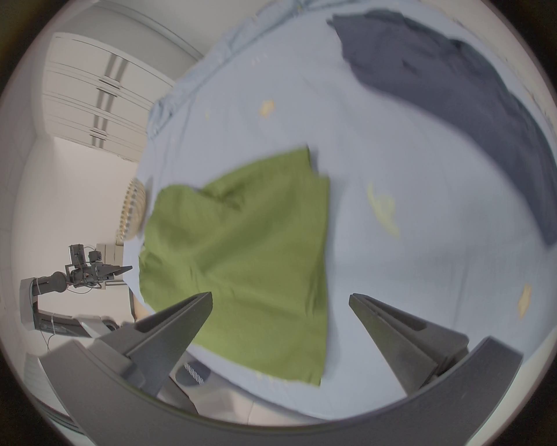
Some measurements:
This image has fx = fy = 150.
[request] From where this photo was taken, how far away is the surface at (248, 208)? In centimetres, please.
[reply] Around 18.8 cm.
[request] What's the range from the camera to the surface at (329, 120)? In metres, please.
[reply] Around 0.156 m.
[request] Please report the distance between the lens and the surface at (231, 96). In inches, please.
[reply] Around 11.1 in.
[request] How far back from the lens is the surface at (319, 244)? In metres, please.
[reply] Around 0.142 m.
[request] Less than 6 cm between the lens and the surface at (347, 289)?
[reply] No.
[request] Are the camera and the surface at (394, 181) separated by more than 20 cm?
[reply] No.
